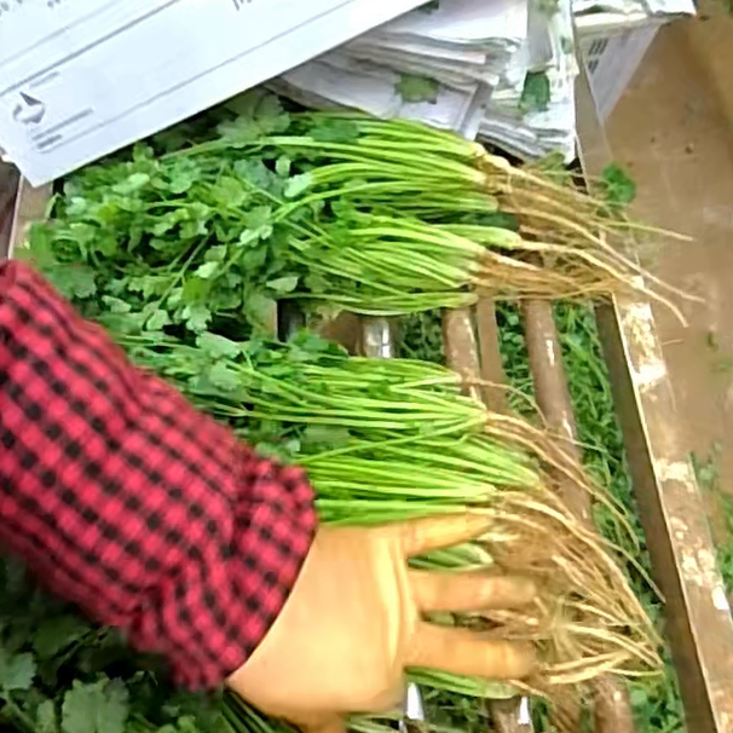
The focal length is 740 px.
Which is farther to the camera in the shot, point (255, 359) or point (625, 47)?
point (625, 47)

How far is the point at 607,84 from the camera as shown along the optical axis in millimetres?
1456

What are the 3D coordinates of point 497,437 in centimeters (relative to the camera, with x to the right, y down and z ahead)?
(8.6, 4.6, 48.4)

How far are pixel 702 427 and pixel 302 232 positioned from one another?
1.17 metres

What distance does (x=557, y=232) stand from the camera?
54.3 centimetres

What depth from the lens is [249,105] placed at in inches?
19.67

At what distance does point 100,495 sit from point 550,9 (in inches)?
19.93

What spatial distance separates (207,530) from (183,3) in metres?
0.32

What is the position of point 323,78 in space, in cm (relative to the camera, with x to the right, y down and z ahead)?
(-2.9, -19.7, 50.6)

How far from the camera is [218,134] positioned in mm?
504

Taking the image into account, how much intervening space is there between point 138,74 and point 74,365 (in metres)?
0.26

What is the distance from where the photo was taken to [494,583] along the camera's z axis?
389 mm

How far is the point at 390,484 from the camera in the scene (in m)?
0.44

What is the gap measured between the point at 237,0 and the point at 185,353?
212mm

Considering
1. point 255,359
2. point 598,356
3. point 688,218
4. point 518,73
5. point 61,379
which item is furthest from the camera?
point 688,218

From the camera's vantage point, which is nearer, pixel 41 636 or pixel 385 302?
pixel 41 636

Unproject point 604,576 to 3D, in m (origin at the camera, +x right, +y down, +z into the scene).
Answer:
(0.144, 0.127, 0.448)

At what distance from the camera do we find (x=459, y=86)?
1.641 feet

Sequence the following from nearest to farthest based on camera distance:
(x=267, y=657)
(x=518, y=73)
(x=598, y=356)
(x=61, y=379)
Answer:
(x=61, y=379), (x=267, y=657), (x=518, y=73), (x=598, y=356)

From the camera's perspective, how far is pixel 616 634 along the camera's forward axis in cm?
43.8

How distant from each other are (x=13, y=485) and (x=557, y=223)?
39.8cm

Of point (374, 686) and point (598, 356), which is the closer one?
point (374, 686)

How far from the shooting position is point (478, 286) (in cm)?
52.5
